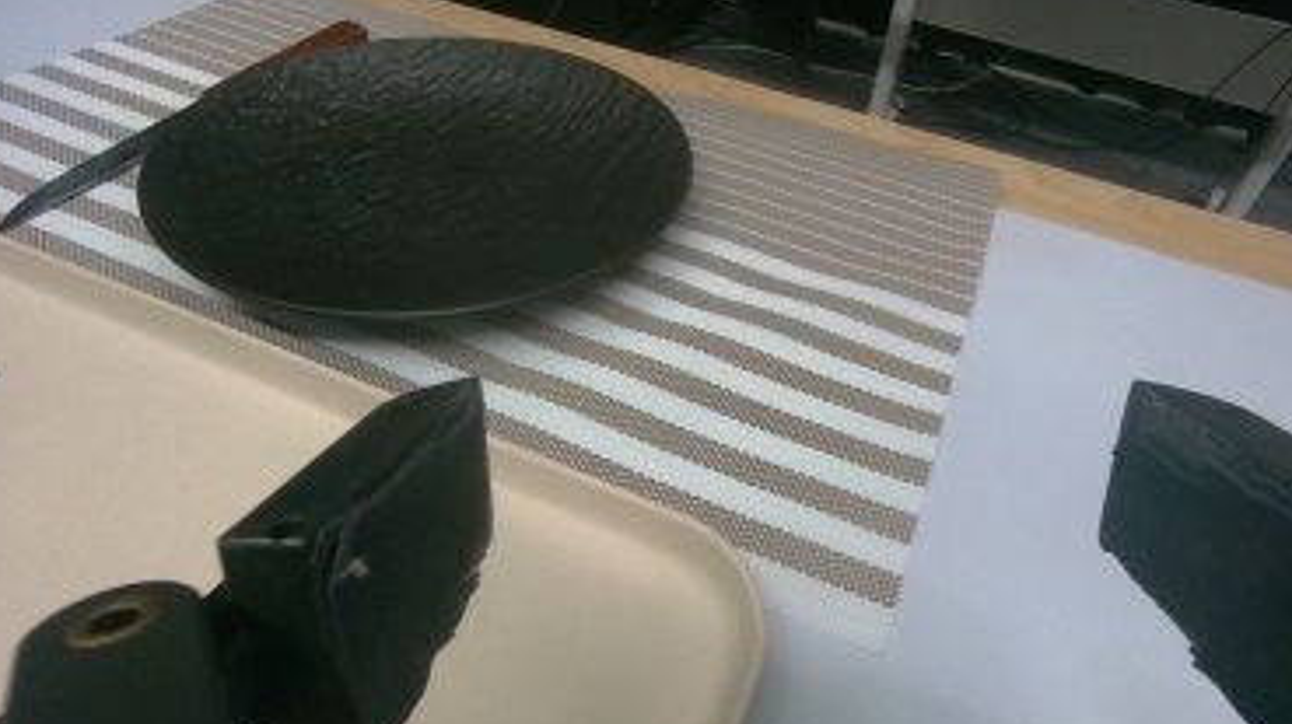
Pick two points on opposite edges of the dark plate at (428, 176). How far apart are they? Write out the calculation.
Physical size ≈ 20.2 cm
Opposite edges: (141, 176), (688, 176)
Size in pixels = 688 − 141 = 547 px
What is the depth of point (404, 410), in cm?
8.3
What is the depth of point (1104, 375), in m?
0.287
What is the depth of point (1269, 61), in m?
1.342
